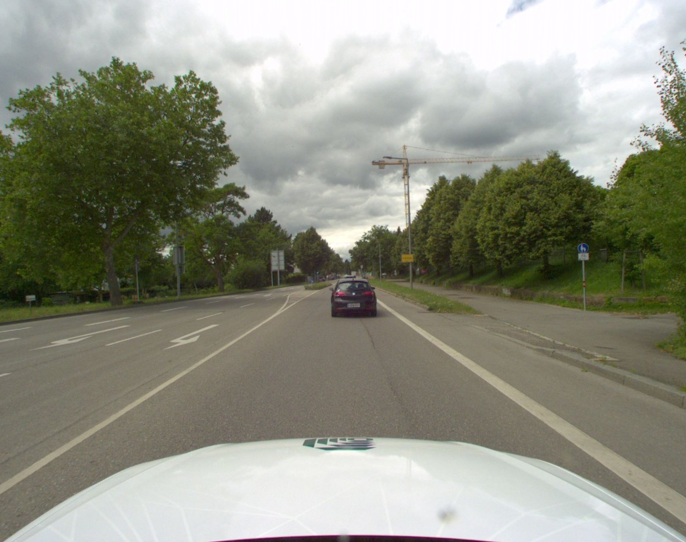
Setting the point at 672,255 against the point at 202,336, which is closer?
the point at 672,255

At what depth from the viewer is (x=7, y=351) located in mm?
9393

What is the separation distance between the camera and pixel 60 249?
26069 millimetres

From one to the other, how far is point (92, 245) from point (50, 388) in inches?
878

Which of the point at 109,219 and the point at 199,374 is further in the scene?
the point at 109,219

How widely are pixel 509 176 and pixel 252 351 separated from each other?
78.4ft

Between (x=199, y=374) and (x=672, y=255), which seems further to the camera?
(x=672, y=255)

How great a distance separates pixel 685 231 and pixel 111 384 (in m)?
9.92

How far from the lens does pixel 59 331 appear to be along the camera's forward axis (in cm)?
1320

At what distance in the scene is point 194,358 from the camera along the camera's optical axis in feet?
26.9

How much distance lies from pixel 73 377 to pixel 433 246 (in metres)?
40.5

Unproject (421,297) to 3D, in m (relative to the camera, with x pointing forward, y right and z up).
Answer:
(22.74, 4.09, -1.37)

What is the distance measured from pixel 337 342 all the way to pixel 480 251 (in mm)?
26985

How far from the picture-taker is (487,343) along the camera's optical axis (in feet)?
31.0

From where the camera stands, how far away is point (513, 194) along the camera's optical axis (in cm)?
2606

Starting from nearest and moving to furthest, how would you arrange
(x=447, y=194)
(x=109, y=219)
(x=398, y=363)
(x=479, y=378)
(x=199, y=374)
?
(x=479, y=378)
(x=199, y=374)
(x=398, y=363)
(x=109, y=219)
(x=447, y=194)

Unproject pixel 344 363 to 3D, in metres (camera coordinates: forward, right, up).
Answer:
(7.51, 0.01, -1.61)

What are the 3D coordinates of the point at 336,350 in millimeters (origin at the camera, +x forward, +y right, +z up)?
(8916, -151, -1634)

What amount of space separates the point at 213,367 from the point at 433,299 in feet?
48.0

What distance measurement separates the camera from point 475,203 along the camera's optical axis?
1398 inches

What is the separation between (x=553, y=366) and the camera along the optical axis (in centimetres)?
708

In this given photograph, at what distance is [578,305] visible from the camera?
20569 millimetres

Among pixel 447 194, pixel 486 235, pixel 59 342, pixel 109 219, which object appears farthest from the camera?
pixel 447 194
